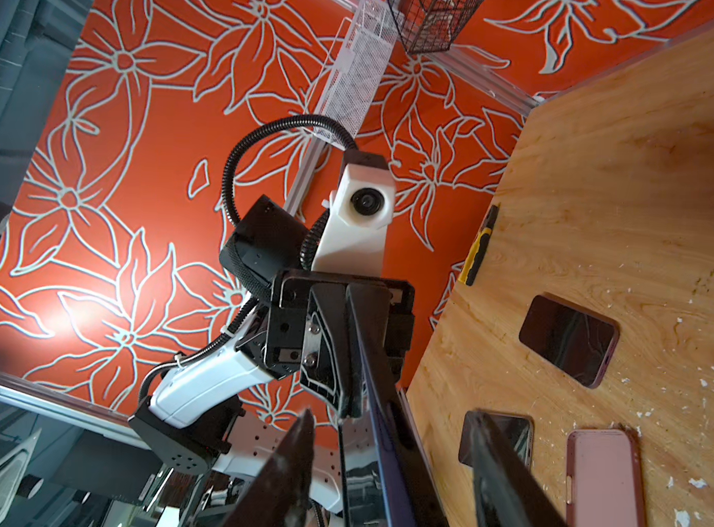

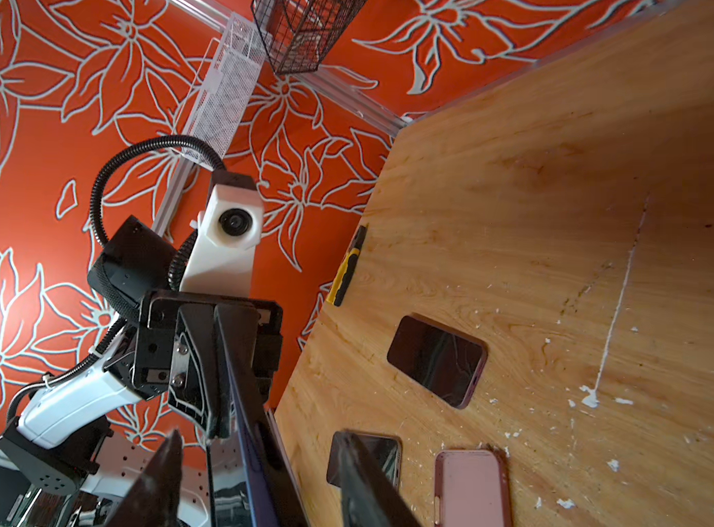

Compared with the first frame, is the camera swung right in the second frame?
yes
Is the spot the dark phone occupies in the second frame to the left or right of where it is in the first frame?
left
